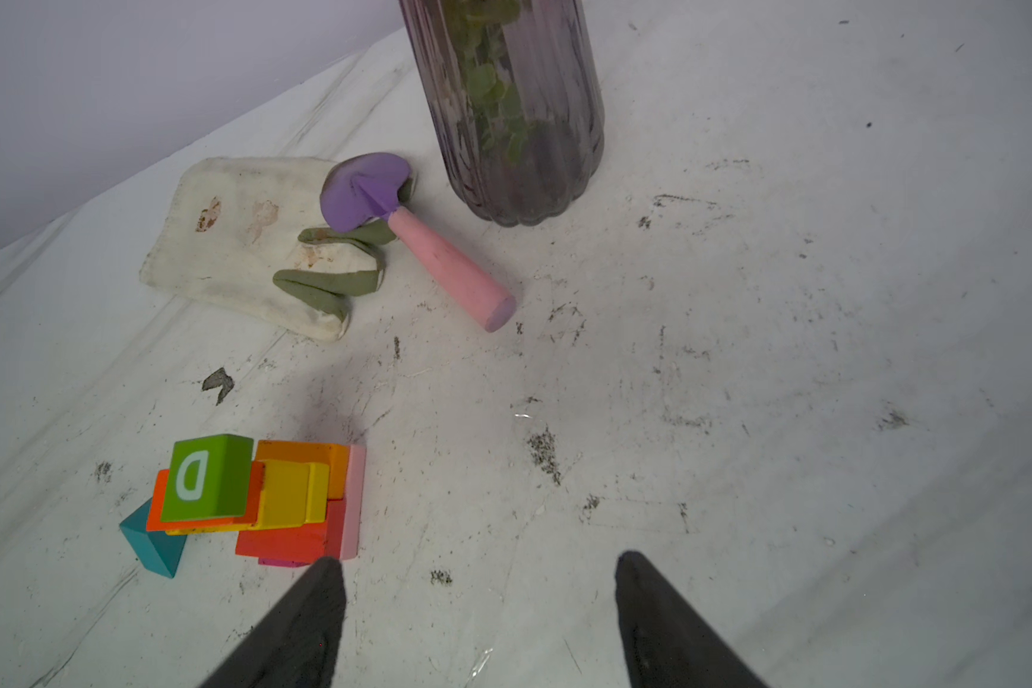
Which side should I shove the green block at pixel (x=209, y=471) from, right or left, so it slides out of the frame across the closer side edge?

right

After rotating the frame by 180°, which direction from the pink handle, right or left, would you look to find the green block at pixel (x=209, y=471)?

right

Moving at the same steady speed straight from the camera, which could the gripper reach first, the pink handle or the green block at pixel (x=209, y=471)?

the green block

